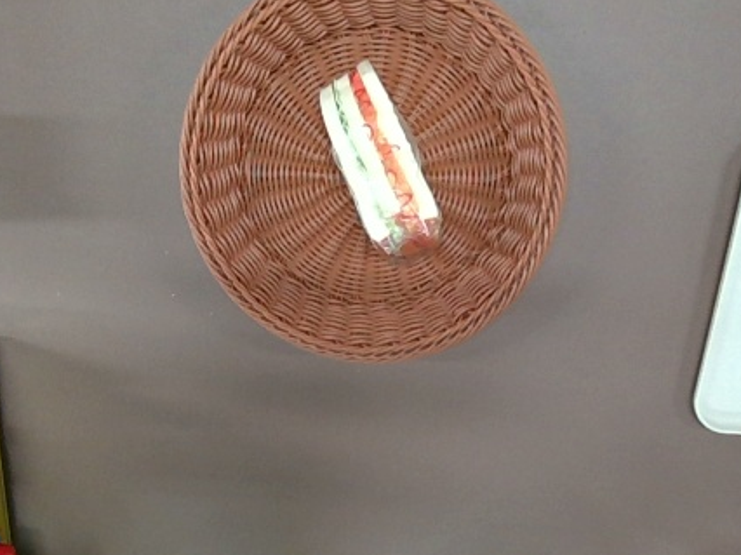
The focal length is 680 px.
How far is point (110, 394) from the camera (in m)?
0.633
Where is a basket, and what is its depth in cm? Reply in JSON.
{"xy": [282, 240], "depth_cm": 57.0}
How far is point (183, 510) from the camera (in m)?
0.673
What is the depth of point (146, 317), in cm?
60.8
